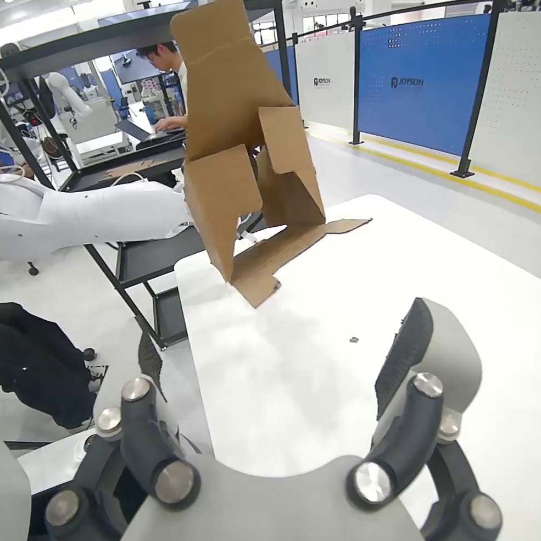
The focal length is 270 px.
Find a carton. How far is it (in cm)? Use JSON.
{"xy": [240, 107], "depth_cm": 16.0}
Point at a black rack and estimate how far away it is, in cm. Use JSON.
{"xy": [145, 260], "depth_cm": 105.3}
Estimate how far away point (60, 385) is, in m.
0.823
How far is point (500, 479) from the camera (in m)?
0.256
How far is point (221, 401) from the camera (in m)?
0.373
